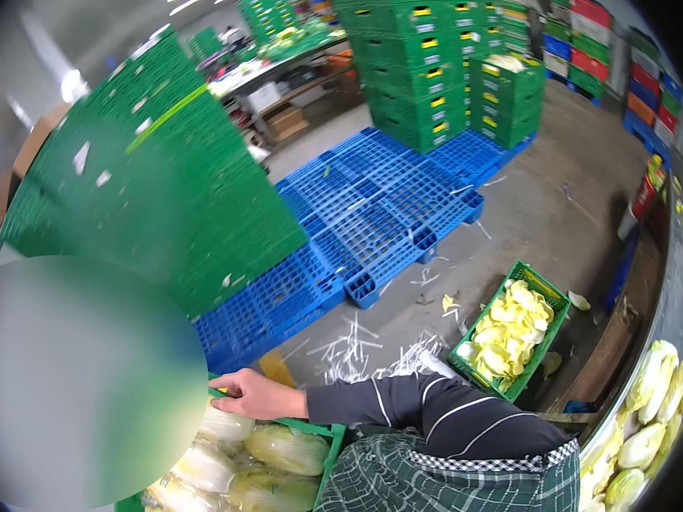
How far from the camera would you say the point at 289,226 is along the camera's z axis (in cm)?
137.9

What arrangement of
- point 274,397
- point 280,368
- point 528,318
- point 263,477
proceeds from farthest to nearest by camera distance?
point 280,368 > point 528,318 > point 263,477 > point 274,397

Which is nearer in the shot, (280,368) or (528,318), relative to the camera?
(528,318)

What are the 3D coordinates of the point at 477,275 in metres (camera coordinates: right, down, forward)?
(0.768, 0.105, 1.331)

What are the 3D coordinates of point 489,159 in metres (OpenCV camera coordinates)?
(1.061, -0.677, 1.551)

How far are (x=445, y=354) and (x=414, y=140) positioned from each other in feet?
4.209

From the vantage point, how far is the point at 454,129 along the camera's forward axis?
160.8cm

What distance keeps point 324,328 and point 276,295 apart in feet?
1.035

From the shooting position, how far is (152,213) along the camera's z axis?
0.864 meters

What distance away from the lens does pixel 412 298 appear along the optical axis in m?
1.371

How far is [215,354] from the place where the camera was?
50.77 inches

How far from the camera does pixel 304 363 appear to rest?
1.293m

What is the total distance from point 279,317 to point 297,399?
109.4 centimetres

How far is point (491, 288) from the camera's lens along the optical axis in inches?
49.75

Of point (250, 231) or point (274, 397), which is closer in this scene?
point (274, 397)

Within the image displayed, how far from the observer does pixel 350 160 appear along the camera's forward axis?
1774 mm

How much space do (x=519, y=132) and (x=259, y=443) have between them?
222.3 centimetres

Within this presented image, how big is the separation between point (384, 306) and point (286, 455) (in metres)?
1.078

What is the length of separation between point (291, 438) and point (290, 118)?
8.257 feet

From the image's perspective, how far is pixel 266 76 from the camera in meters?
1.891

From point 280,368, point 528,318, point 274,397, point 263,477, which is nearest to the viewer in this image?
point 274,397

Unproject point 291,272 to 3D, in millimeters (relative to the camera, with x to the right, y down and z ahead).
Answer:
(-282, 95, 1470)
